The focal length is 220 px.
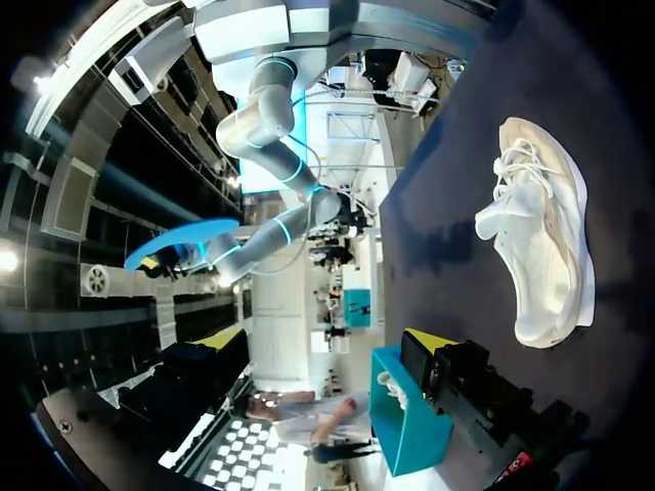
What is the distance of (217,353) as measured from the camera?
7.4cm

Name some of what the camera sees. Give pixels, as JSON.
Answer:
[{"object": "shoe", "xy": [541, 240]}]

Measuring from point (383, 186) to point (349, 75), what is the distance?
5.375ft

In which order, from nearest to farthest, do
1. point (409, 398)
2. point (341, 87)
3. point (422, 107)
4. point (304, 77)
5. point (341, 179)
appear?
point (409, 398), point (304, 77), point (422, 107), point (341, 87), point (341, 179)

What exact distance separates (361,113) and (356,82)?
701 mm

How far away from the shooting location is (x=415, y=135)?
79.29 inches

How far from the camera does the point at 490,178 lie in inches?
11.38

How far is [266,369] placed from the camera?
628.8 cm

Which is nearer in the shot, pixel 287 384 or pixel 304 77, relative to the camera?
pixel 304 77

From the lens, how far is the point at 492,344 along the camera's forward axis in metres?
0.28

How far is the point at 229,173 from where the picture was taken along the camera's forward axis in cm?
600.8

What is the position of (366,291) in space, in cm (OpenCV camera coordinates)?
(31.0, 30.6, 159.2)

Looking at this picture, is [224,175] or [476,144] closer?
[476,144]

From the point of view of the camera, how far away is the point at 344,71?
6.627ft

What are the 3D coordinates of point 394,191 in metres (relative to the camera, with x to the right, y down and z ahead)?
(0.286, -0.244, 0.848)

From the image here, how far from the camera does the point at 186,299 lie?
14.910 feet

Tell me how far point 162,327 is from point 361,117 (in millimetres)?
5651

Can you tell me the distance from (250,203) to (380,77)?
221.80 inches
